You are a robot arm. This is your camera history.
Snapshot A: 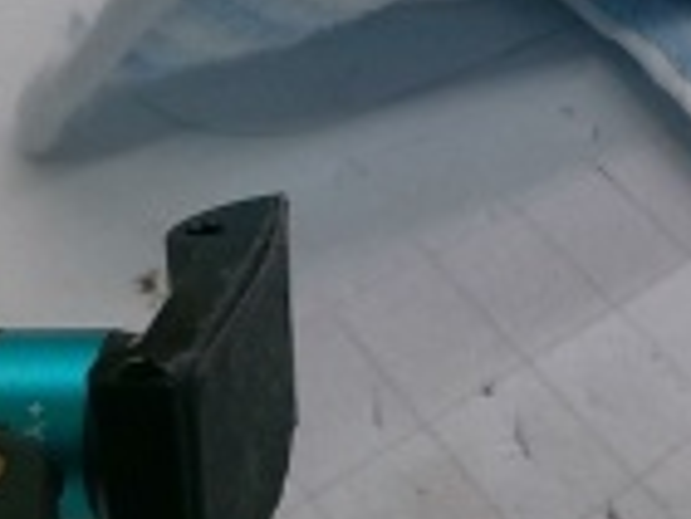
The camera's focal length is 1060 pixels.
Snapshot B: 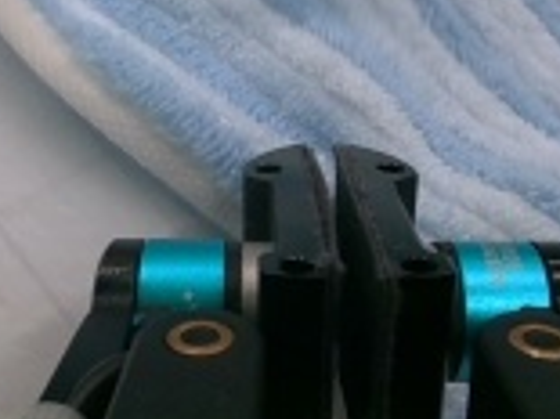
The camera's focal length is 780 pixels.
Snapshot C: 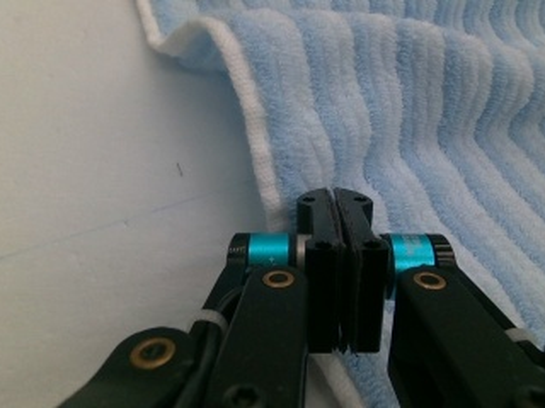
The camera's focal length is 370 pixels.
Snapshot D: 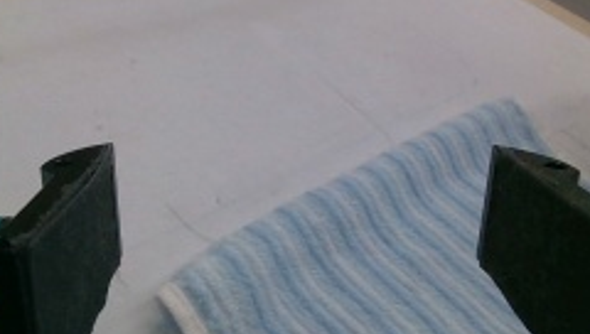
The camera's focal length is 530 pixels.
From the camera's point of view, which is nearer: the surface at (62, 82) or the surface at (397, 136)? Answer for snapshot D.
The surface at (62, 82).
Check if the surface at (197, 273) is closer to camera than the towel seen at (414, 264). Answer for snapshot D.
Yes.
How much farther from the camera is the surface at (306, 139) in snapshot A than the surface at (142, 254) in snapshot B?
10.3 centimetres.
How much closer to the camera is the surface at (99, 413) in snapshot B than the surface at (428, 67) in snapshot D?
33.5 centimetres.
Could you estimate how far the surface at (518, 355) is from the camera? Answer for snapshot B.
Approx. 7.0 centimetres.
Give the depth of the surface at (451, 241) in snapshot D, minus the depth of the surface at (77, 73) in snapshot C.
13.6 centimetres.
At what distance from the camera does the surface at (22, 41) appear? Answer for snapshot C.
Approx. 14.0 centimetres.
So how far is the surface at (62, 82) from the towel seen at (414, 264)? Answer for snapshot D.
Approx. 19.9 centimetres.
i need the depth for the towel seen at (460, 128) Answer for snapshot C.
Approx. 14.7 centimetres.
